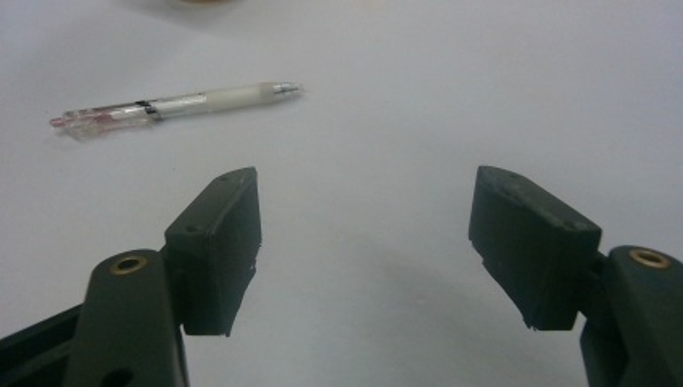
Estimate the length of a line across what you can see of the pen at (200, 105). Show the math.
True size ≈ 14.7 cm
Edge pixels: (56, 127), (300, 91)
Apparent size = sqrt((300 - 56)^2 + (127 - 91)^2) = 247 px
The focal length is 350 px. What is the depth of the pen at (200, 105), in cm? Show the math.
Distance from the camera = focal length * true size / apparent size = 350 * 14.7 / 247 = 20.8 cm
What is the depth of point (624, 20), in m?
0.211
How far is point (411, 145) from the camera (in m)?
0.178
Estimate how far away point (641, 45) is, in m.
0.198
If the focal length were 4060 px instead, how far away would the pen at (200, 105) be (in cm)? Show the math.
Distance from the camera = focal length * true size / apparent size = 4060 * 14.7 / 247 = 241.6 cm
